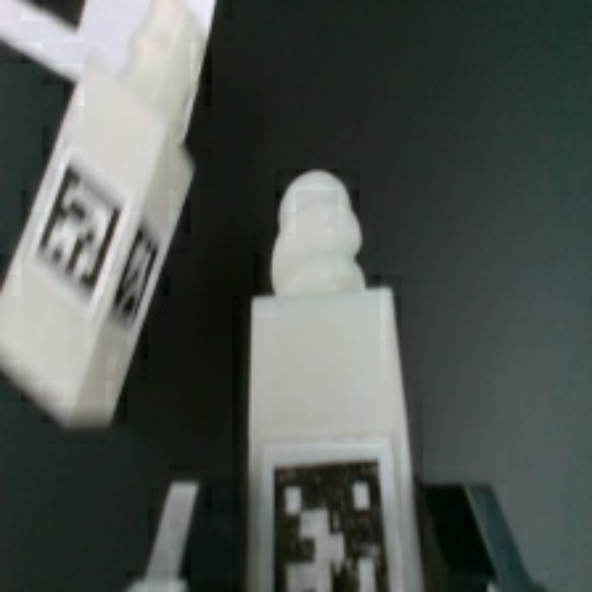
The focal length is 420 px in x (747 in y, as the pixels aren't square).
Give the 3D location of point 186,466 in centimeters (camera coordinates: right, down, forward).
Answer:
(-4.2, 3.6, 15.3)

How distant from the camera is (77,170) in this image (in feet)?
0.425

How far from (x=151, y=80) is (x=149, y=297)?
0.145 ft

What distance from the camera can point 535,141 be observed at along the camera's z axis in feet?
0.553

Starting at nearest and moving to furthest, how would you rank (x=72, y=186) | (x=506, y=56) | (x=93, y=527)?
(x=72, y=186) → (x=93, y=527) → (x=506, y=56)

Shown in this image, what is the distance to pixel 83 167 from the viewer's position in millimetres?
130

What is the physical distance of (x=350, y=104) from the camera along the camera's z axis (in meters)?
0.168

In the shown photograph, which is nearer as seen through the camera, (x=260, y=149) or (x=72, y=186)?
(x=72, y=186)

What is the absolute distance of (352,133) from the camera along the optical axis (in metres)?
0.167

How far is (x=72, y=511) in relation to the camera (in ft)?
0.492

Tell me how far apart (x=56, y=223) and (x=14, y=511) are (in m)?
0.066

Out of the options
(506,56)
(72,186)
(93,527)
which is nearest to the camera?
(72,186)

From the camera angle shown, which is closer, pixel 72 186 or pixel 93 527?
pixel 72 186

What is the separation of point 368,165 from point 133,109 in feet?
0.284

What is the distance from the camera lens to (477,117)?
169 millimetres

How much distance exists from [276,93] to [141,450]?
0.303 ft

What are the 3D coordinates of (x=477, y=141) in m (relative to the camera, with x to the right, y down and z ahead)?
(0.071, -0.034, 0.168)

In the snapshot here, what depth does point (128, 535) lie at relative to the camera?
0.492ft

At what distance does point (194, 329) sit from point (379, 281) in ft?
0.234

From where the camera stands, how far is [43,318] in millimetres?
126

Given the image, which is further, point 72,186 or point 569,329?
point 569,329

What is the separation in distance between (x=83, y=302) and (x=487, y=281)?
0.143 meters

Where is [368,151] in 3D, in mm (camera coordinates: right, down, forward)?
(27, -31, 166)
